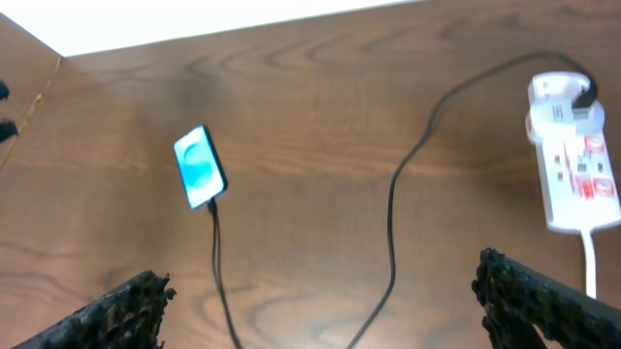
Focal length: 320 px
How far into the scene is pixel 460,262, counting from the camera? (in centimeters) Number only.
38.7
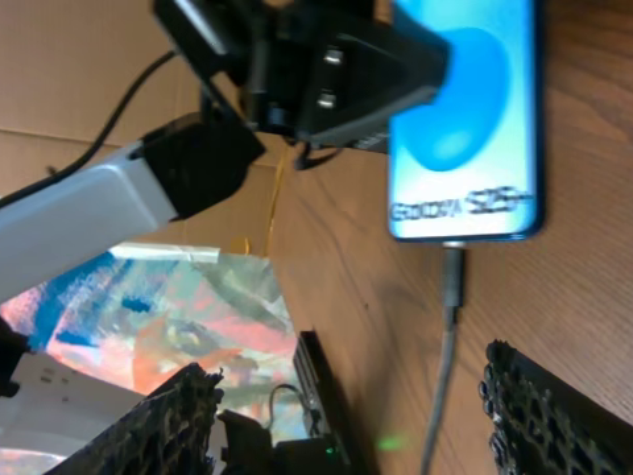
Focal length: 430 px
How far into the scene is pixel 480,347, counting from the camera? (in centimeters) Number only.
31.1
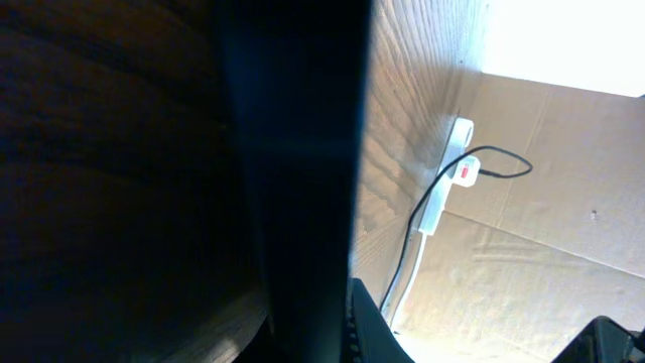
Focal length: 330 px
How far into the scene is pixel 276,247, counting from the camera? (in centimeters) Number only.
6.5
